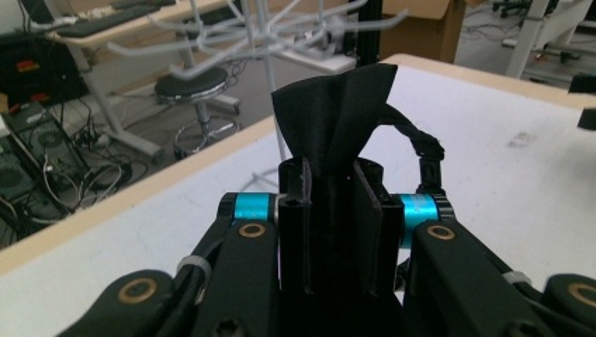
(1) distance from camera to the point at [76, 304]? Reply in plain English.
Solution: It's 29.5 cm away.
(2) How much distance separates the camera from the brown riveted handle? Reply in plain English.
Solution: I don't see a brown riveted handle.
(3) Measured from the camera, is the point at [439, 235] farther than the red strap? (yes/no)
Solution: I can't answer that: there isn't a red strap in the photo.
(4) How far is the black strap from where the picture was taken? Reply in plain English.
Solution: Roughly 9.7 cm.
